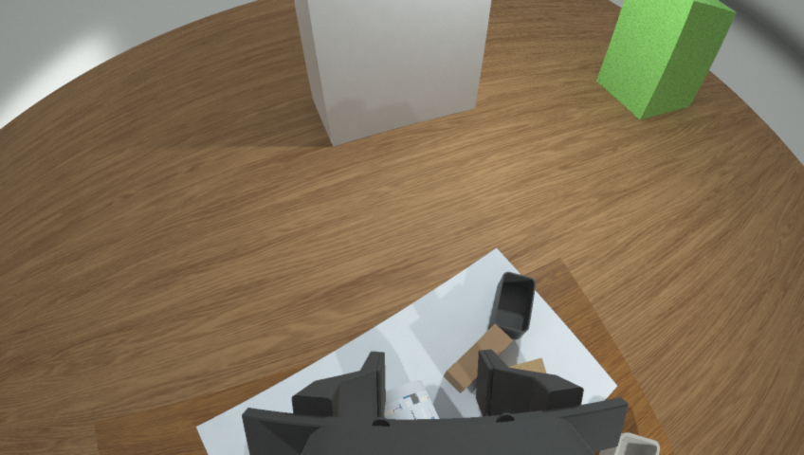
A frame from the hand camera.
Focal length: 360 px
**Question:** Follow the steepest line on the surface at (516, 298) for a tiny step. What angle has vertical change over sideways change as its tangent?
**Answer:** ~0 degrees

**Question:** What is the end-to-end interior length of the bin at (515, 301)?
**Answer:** ~86 mm

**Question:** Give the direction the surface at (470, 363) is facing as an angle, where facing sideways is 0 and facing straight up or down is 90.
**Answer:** ~90 degrees

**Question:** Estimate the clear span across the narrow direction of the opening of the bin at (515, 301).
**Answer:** ~49 mm

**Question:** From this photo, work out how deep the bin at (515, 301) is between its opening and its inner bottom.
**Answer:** ~35 mm

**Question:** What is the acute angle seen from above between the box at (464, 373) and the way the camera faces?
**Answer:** ~48 degrees

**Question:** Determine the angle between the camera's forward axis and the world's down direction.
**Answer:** ~34 degrees

